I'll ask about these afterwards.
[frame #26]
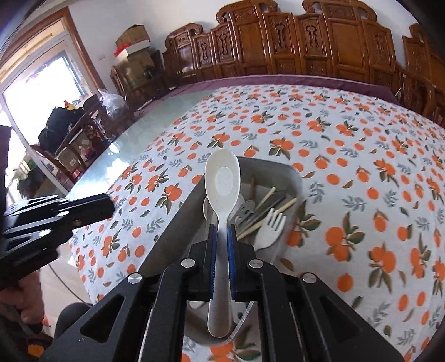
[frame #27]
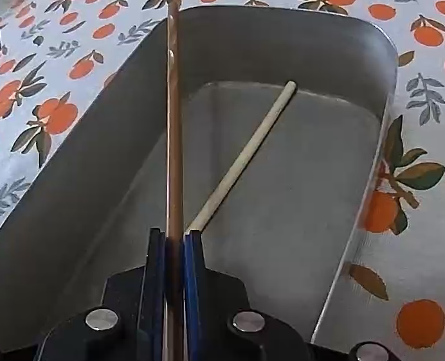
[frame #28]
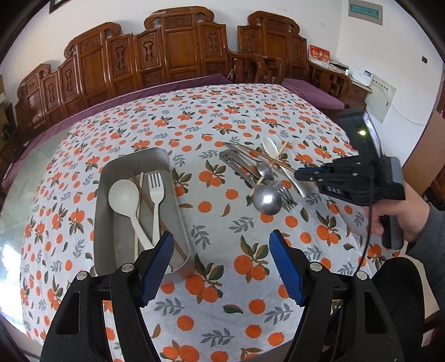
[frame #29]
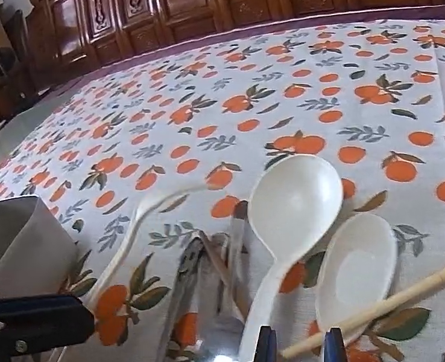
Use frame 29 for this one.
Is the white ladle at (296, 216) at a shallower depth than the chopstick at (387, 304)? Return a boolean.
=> false
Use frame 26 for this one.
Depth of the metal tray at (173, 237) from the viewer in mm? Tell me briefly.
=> Somewhere near 196 mm.
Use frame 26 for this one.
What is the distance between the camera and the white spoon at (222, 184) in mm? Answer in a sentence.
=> Its depth is about 151 mm.
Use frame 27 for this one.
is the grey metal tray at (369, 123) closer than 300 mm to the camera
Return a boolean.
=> true
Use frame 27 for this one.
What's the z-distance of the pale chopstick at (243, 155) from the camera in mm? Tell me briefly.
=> Depth: 199 mm.
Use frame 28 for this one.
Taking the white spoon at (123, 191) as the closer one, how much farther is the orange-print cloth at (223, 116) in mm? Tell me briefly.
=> About 202 mm.
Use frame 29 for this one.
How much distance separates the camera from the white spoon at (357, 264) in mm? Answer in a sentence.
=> It's roughly 170 mm from the lens.
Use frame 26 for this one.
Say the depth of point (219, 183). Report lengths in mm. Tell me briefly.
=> 152 mm from the camera.
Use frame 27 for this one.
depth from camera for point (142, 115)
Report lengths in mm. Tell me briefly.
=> Close to 202 mm.
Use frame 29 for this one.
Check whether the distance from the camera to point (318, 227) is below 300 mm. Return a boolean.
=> true
